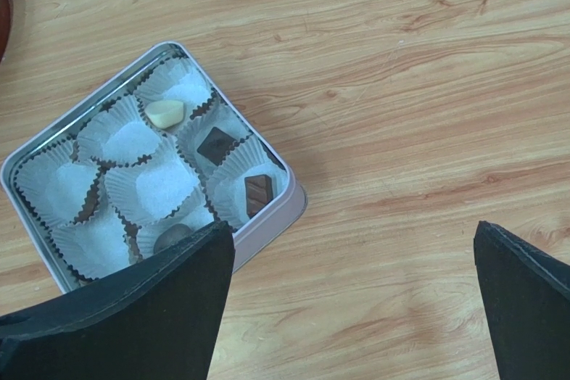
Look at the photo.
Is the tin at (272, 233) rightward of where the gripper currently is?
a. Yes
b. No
b
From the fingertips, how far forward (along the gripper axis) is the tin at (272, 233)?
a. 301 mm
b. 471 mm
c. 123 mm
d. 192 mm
c
